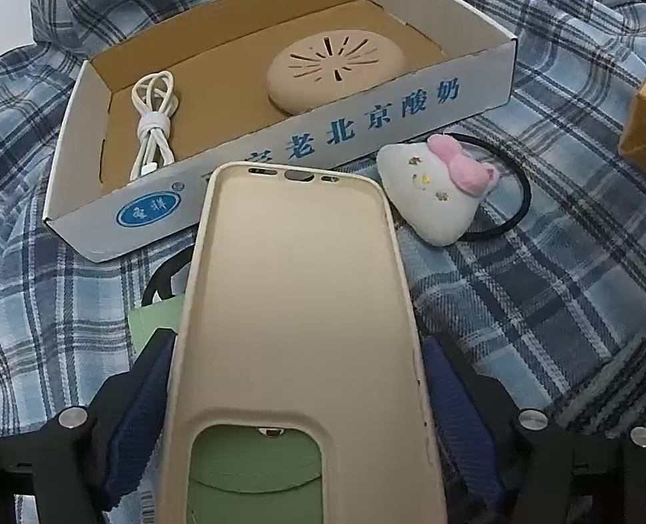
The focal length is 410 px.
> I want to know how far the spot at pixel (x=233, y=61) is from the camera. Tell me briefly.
26.5 cm from the camera.
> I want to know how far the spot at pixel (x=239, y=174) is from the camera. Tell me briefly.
15.5 cm from the camera.
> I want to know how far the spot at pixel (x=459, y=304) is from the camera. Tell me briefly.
14.3 cm from the camera.
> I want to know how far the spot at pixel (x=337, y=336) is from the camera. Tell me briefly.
11.8 cm from the camera.
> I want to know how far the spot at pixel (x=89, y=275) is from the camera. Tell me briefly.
18.3 cm from the camera.
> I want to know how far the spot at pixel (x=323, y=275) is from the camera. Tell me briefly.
13.1 cm from the camera.
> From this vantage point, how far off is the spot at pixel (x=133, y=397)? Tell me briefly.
About 8.1 cm.
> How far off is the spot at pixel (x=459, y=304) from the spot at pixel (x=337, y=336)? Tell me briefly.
Roughly 5.2 cm.
